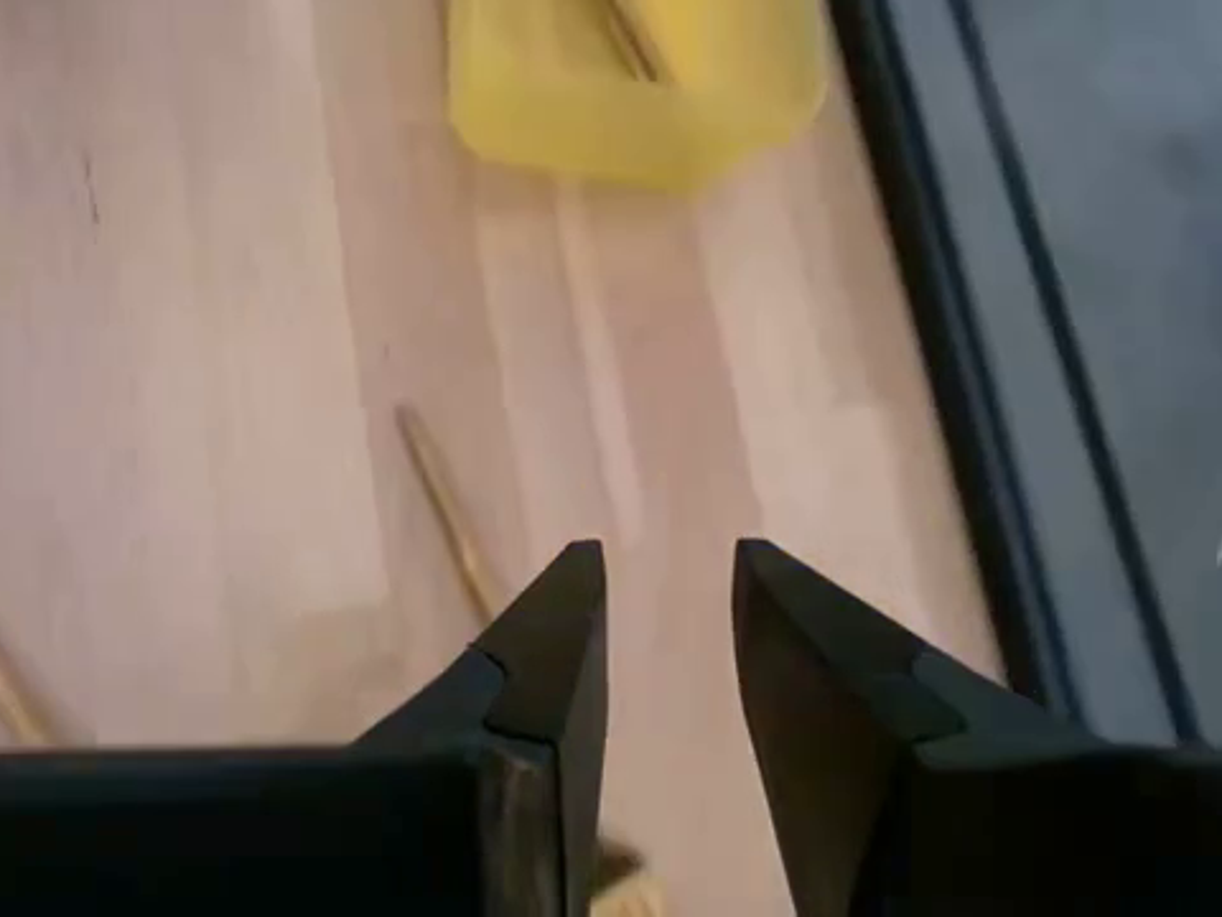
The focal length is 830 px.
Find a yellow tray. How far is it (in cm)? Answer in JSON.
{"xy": [553, 113], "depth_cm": 27.7}
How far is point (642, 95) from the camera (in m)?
0.268
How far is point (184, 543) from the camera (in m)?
0.242
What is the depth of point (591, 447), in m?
0.297
